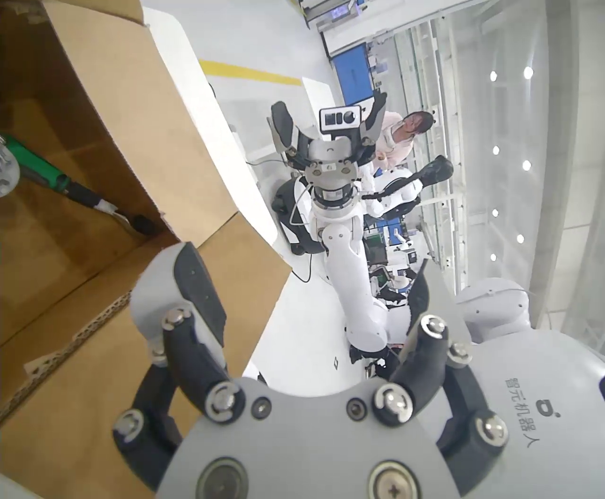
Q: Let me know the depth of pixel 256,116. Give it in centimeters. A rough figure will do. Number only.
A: 203
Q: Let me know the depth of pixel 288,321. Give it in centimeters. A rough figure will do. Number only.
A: 204
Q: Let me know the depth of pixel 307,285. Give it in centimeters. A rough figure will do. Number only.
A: 251
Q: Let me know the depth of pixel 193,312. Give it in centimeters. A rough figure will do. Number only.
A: 8
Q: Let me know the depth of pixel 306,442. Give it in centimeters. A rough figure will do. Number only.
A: 5
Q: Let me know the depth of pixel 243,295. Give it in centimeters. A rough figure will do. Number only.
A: 26
